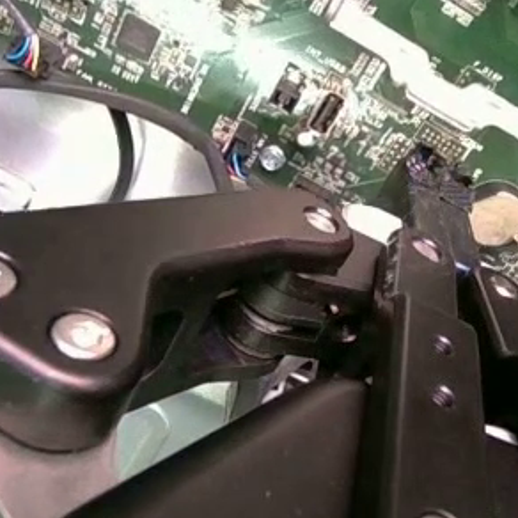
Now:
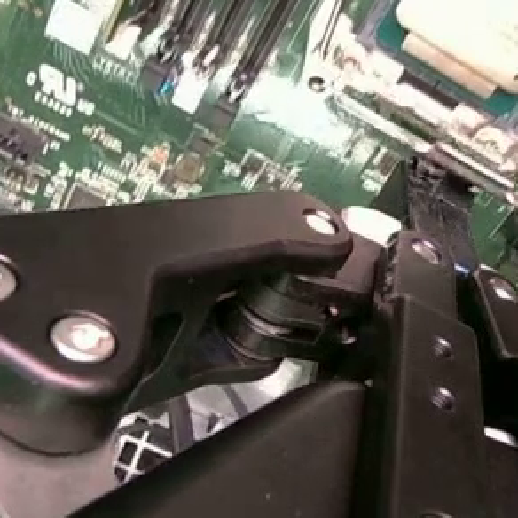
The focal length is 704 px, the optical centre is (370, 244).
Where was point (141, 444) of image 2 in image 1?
hidden
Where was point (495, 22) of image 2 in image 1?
out of view
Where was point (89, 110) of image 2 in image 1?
out of view
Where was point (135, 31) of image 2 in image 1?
out of view
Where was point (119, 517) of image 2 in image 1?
on the gripper
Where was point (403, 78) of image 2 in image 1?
out of view
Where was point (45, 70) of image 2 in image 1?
out of view
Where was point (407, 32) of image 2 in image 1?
out of view
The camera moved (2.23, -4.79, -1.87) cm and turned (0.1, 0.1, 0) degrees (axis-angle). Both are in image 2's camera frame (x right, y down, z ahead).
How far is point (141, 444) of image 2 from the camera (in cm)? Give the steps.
Same point in image 1: hidden, so can't triangulate
Depth ≈ 24.7 cm
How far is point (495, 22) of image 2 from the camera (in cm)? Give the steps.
Same point in image 1: out of view, so can't triangulate
Depth ≈ 18.2 cm
